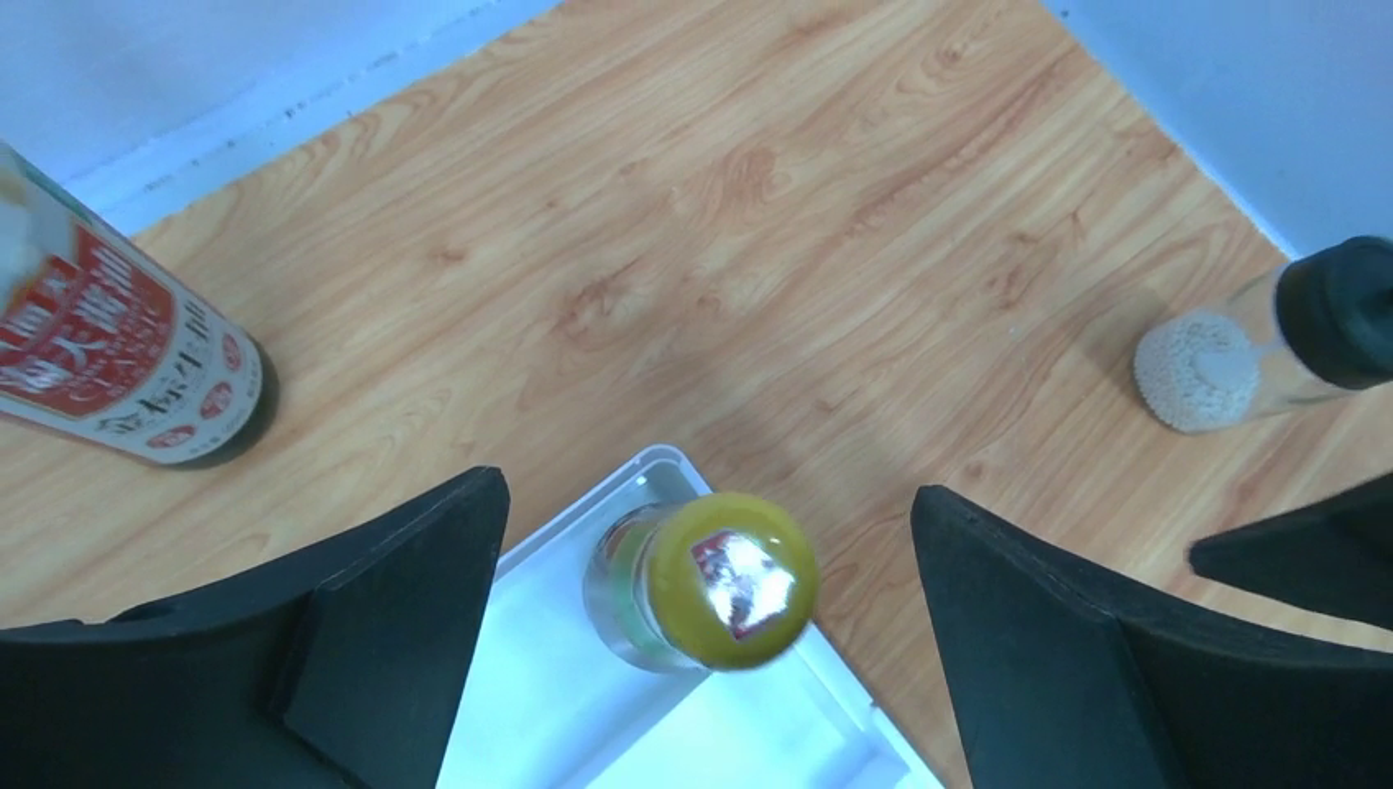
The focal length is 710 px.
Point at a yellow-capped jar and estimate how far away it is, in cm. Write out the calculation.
Location: (703, 567)
Edge pixels: (701, 498), (701, 668)
Apparent span = 668 - 498 = 170 px
True span ≈ 3.1 cm
Distance from the camera = focal length × true span / apparent span = 710 × 3.1 / 170 = 12.9 cm
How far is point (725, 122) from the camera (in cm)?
38.5
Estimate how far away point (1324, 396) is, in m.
0.313
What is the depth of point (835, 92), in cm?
40.3
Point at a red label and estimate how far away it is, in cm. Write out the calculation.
Location: (89, 319)
Edge pixels: (32, 403), (136, 267)
Apparent span = √((136 - 32)² + (403 - 267)²) = 171 px
True span ≈ 4.5 cm
Distance from the camera = focal length × true span / apparent span = 710 × 4.5 / 171 = 18.7 cm
